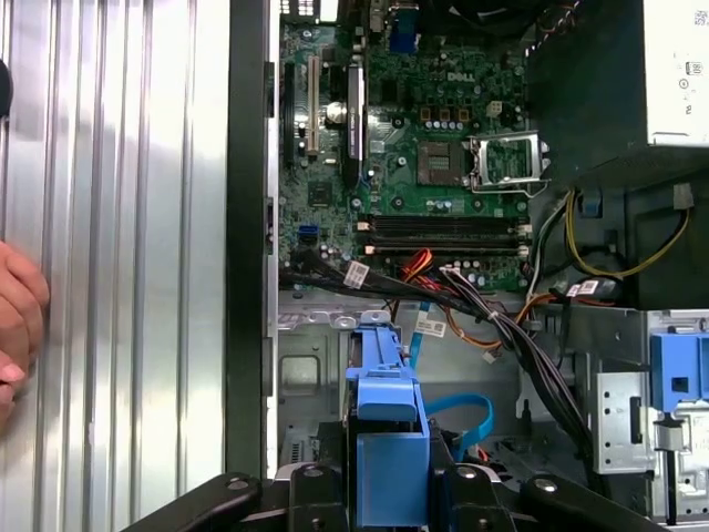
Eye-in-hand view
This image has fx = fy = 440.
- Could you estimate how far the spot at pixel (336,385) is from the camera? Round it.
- 40 cm
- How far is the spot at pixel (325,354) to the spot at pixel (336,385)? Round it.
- 3 cm
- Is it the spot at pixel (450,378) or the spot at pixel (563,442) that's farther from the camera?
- The spot at pixel (450,378)
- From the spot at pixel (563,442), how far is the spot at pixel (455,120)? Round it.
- 30 cm
